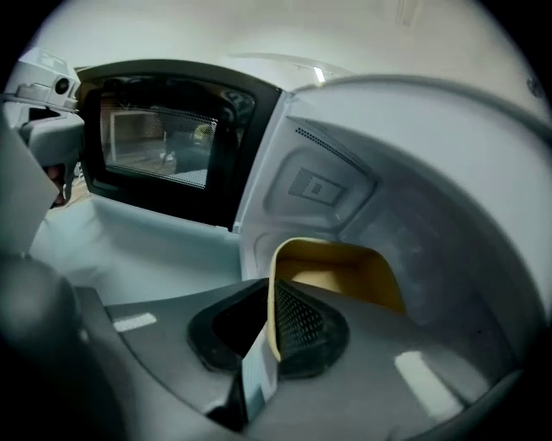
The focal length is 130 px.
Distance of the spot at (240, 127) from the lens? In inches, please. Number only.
5.8
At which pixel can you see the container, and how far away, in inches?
(337, 267), 6.5 in
